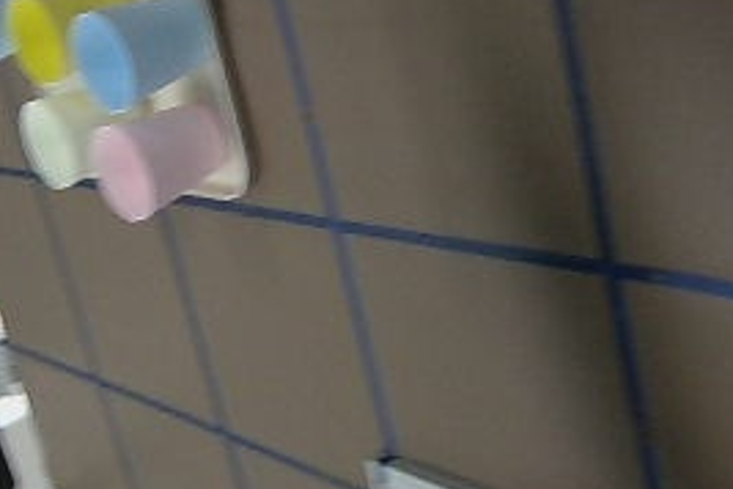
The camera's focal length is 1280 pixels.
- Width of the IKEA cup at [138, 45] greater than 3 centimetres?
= yes
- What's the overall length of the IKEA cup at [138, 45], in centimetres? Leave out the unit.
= 9.9
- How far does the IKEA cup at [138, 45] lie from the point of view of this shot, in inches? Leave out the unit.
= 35.4
